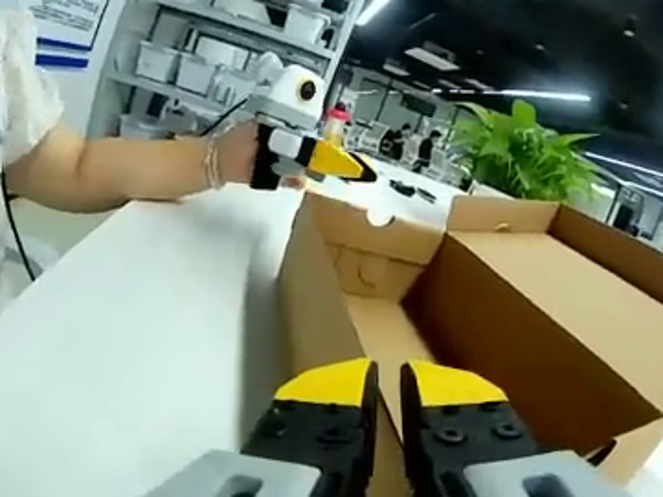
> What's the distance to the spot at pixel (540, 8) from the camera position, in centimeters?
272.8 cm
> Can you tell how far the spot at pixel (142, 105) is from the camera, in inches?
109.4 in
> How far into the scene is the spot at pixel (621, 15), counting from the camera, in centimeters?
209.7 cm
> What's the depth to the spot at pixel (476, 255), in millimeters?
326 mm
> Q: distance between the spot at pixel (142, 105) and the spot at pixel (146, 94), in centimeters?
9.6 cm
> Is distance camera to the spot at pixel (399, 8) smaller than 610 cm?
Yes
